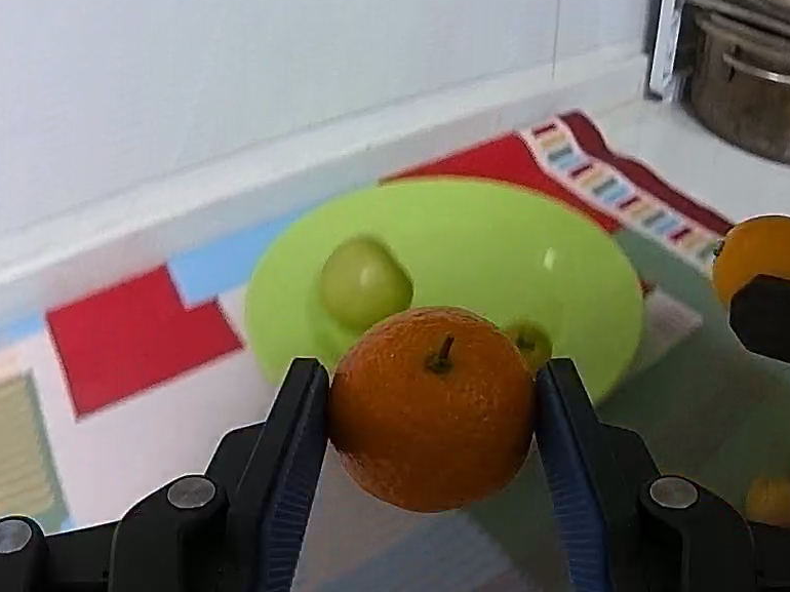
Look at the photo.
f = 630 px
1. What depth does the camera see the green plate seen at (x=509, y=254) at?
Depth: 39.2 centimeters.
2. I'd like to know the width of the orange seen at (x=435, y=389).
Looks like 3.7 centimeters.
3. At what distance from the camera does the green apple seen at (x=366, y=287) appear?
I'd estimate 32.1 centimeters.
